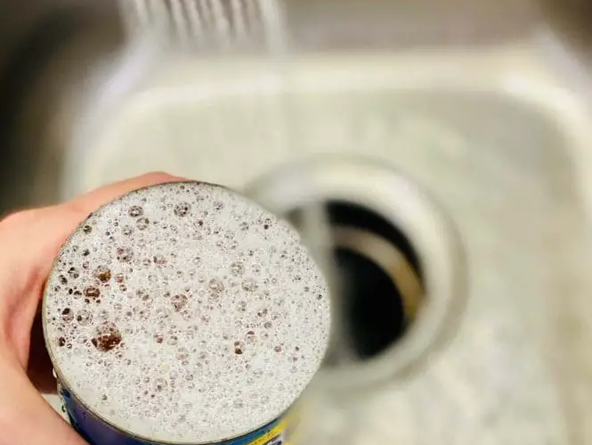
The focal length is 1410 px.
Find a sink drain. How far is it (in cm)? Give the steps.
Pixel: (374, 259)
Edges: (321, 159), (424, 356)
Span in pixels = √((424 − 321)² + (356 − 159)²) = 222 px
Real span ≈ 10.1 cm
Distance from the camera = focal length × real span ÷ span in pixels = 1410 × 10.1 ÷ 222 = 64.1 cm
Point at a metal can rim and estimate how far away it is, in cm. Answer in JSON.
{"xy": [79, 398], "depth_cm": 37.9}
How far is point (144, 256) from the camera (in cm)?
39.8
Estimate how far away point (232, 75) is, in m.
0.685
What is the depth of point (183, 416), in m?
0.377
